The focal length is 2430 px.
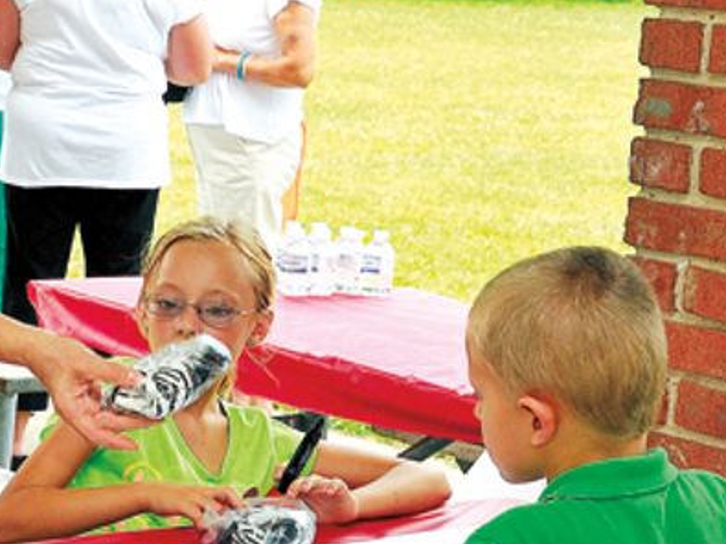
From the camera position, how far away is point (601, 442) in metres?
2.54

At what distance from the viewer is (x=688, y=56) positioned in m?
3.50

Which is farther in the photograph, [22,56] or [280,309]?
[22,56]

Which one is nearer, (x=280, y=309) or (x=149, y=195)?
(x=280, y=309)

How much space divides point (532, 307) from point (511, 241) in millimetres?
13680

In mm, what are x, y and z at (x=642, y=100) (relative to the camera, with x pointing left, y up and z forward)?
(-395, 244, 3536)

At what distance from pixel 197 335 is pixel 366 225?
42.9 ft

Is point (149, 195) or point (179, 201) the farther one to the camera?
point (179, 201)

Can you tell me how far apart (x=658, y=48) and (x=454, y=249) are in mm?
12022

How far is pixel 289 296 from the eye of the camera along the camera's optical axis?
568 centimetres

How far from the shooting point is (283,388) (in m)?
5.09

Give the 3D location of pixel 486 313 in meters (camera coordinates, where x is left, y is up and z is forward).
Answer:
(-0.13, -0.04, 2.55)

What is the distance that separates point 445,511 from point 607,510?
1086mm

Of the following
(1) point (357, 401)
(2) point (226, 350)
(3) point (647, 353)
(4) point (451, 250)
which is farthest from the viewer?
(4) point (451, 250)

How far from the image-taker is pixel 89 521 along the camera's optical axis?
3297 millimetres

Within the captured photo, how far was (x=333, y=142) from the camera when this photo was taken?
19.6 m

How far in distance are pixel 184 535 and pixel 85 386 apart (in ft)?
1.14

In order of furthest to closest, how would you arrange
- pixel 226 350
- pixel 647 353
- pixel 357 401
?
pixel 357 401, pixel 226 350, pixel 647 353

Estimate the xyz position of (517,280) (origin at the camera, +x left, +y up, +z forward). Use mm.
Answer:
(-159, -9, 2552)

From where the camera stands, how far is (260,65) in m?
7.60

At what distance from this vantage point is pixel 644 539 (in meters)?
2.50

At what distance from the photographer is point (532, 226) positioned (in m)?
16.9

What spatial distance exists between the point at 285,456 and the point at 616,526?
1077 mm
